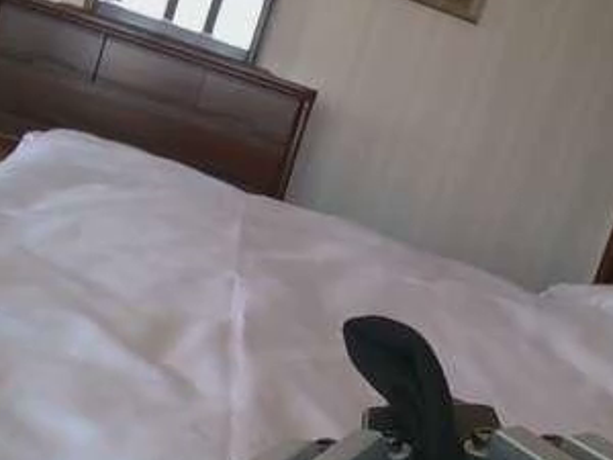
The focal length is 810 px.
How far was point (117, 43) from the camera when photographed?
286.8 cm

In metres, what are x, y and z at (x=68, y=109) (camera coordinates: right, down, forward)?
(-0.819, -0.419, 2.882)

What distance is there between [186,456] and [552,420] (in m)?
0.354

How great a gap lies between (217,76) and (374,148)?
0.875 metres

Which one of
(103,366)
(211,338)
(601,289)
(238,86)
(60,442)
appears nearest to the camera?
(60,442)

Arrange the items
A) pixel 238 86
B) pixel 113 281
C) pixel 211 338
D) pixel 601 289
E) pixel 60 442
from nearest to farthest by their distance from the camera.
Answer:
1. pixel 60 442
2. pixel 211 338
3. pixel 113 281
4. pixel 601 289
5. pixel 238 86

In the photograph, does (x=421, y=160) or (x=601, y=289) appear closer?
(x=601, y=289)

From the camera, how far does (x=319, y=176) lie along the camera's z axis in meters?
3.507

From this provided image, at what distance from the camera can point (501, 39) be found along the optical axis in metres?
3.488

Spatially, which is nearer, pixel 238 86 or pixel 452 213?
pixel 238 86

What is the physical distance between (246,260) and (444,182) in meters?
2.856

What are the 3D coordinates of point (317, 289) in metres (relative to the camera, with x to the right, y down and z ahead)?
(0.013, 0.059, 0.801)

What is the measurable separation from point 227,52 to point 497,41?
1.170 m

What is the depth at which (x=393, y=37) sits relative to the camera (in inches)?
135.44

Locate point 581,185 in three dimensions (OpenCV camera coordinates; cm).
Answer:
(127.3, -20.8, 363.1)

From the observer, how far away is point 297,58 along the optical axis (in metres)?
3.418

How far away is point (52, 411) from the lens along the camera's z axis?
15.14 inches

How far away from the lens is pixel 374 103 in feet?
11.420

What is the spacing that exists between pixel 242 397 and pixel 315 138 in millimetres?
3070

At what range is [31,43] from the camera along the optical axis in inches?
111.68

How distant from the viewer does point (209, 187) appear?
126.9 centimetres

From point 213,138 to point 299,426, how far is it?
2565 mm

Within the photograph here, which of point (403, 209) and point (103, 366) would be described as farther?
point (403, 209)
